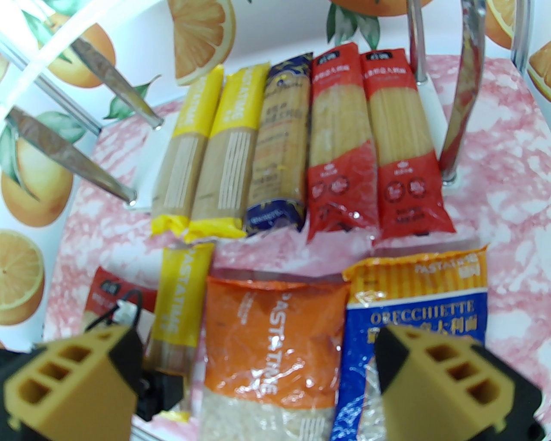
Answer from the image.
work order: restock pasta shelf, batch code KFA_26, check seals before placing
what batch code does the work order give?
KFA_26

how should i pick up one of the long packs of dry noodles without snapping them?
grip it gently around the middle and keep it straight so the noodles don't bend.

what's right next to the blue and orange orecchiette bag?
the orange pastatime bag is right beside it, on its left.

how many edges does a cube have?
a cube has 12 edges.

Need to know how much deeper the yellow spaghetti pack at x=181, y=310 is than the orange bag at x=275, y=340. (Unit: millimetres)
88 millimetres

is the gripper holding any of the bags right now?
no, its fingers look open with nothing held between them.

